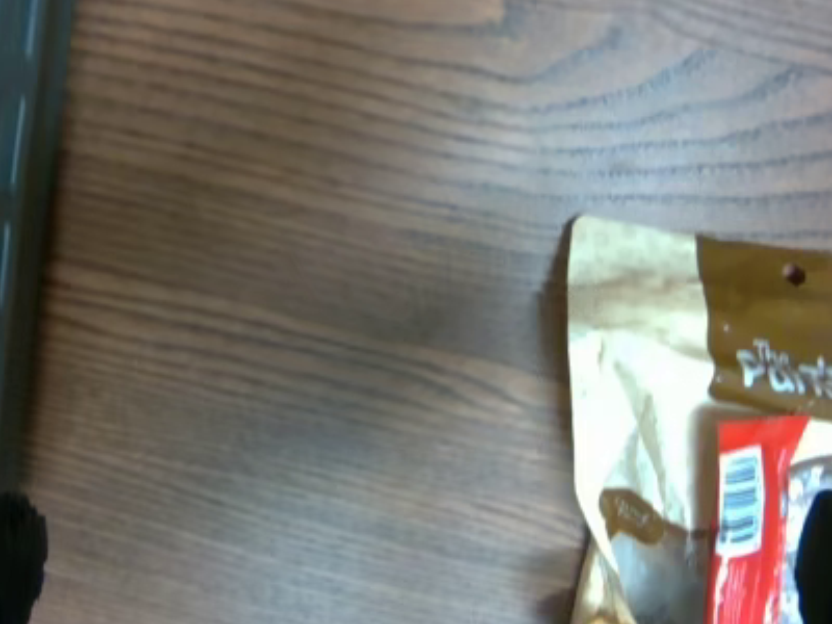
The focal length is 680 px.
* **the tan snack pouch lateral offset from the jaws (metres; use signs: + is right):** +0.105
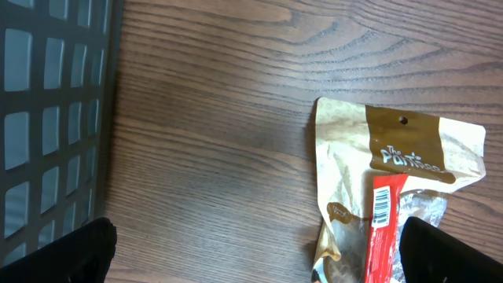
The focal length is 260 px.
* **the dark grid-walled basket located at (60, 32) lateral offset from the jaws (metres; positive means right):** -0.103
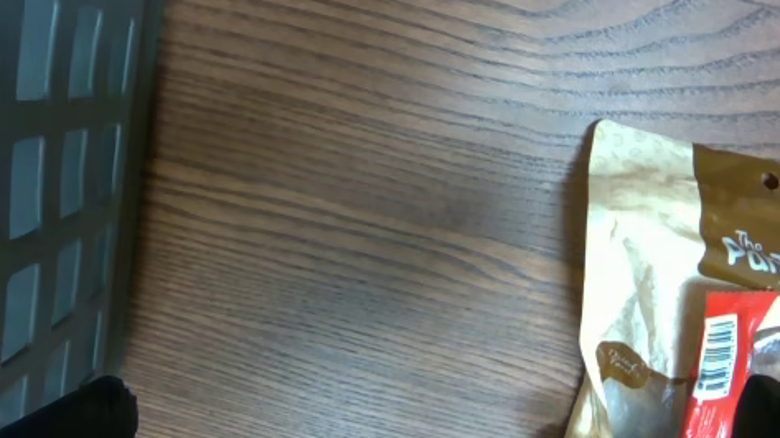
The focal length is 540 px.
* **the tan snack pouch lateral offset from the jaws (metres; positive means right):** +0.118
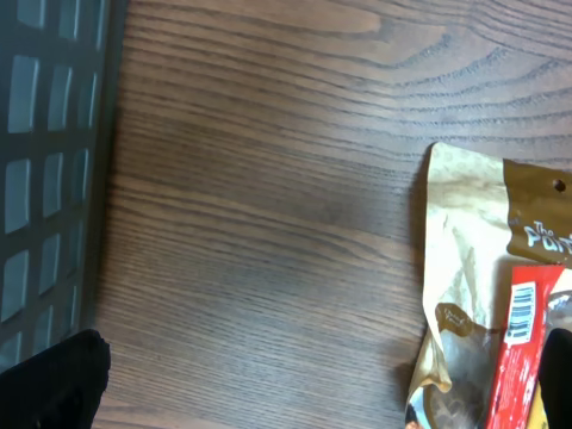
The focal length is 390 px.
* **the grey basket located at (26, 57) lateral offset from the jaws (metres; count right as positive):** -0.100
